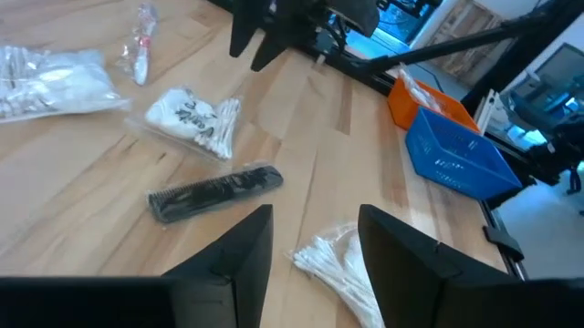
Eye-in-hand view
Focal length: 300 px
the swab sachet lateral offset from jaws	1.2 inches right
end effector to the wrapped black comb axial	5.3 inches
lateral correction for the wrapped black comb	left
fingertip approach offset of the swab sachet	4.1 inches
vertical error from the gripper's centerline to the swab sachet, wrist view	4.2 inches down
